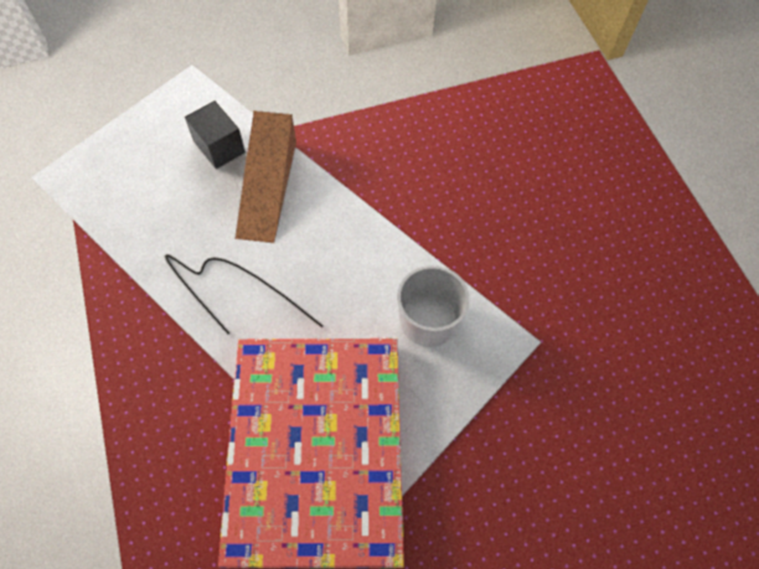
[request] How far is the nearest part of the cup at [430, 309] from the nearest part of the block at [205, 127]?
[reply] Roughly 28 cm.
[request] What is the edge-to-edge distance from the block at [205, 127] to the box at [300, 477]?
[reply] Roughly 24 cm.
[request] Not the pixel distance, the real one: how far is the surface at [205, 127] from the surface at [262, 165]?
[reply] Roughly 8 cm.
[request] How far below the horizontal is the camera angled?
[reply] Roughly 63°.
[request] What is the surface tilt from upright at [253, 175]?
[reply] Roughly 71°.
